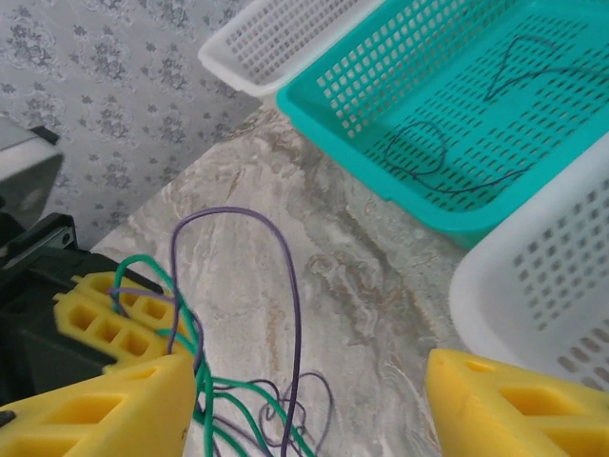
How far sideways must you move the gripper to be aligned with the white basket at (529, 289)?
Right 12.6 centimetres
Is the teal basket at (417, 102) leftward or rightward of the gripper?
Right
Along the tool's pointing axis, how far past the tip is the teal basket at (417, 102)?
Roughly 37.1 centimetres
Tool tip moves 5 centimetres along its heading. Still short of the white basket at (529, 289) afterwards? Yes or no?
Yes
